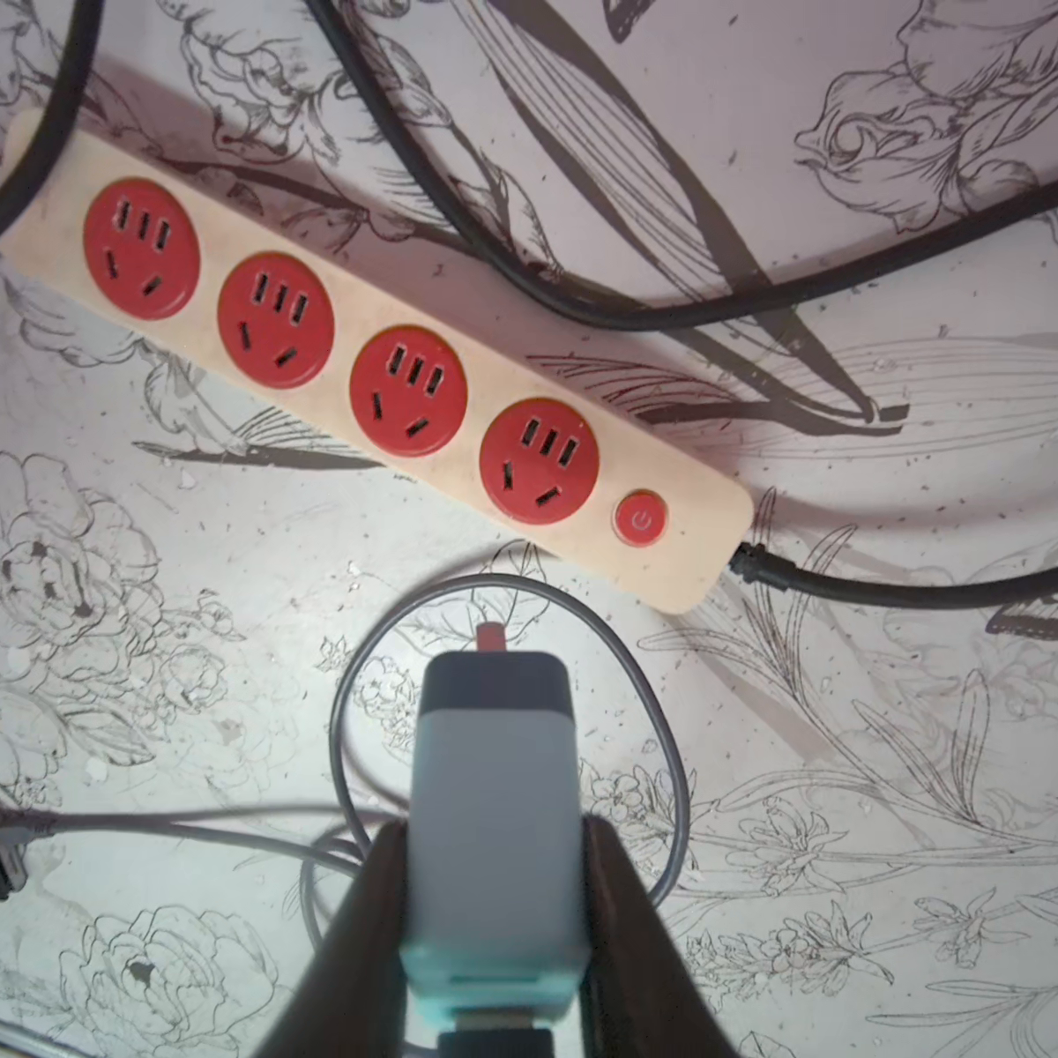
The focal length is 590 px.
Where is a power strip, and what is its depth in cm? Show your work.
Pixel: (122, 236)
Opposite edges: (344, 441), (415, 309)
Apparent span = √((415 - 344)² + (441 - 309)²) = 150 px
Actual span ≈ 4.4 cm
Depth = focal length · actual span / apparent span = 590 · 4.4 / 150 = 17.3 cm
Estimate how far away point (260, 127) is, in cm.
19.3
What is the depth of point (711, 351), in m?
0.197
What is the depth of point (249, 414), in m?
0.220
